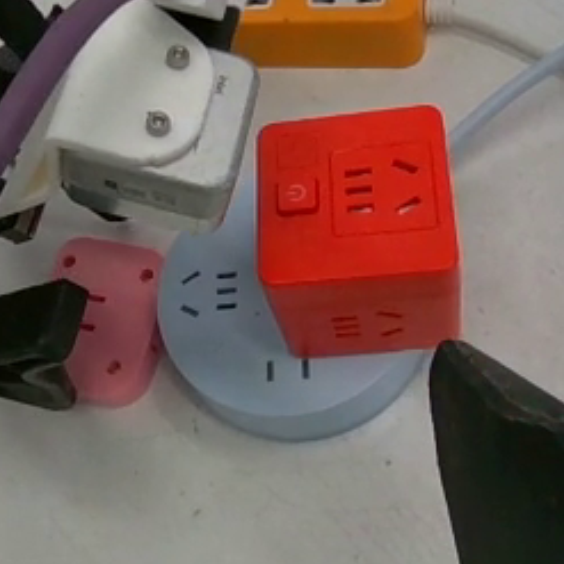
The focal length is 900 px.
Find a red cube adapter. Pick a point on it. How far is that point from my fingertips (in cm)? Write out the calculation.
Where the fingertips would meet: at (188, 362), depth: about 14.9 cm
Red cube adapter: at (355, 192), depth: about 27.4 cm
Ahead = object depth - fingertip depth = 27.4 - 14.9 = 12.5 cm
Right of the fingertips: about 4.5 cm
Down from the fingertips: about -3.8 cm
Distance = sqrt(ahead^2 + right^2 + down^2) = sqrt(12.5^2 + 4.5^2 + (-3.8)^2) = 13.8 cm
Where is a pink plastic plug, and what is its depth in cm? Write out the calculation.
Pixel: (113, 364)
Edges: (105, 405), (110, 243)
Apparent size = sqrt((110 - 105)^2 + (405 - 243)^2) = 162 px
Actual size: about 6.8 cm
Distance = focal length * actual size / apparent size = 900 * 6.8 / 162 = 37.8 cm
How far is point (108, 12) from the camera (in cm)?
19.8
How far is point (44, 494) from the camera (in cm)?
34.8
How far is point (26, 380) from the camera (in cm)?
29.2
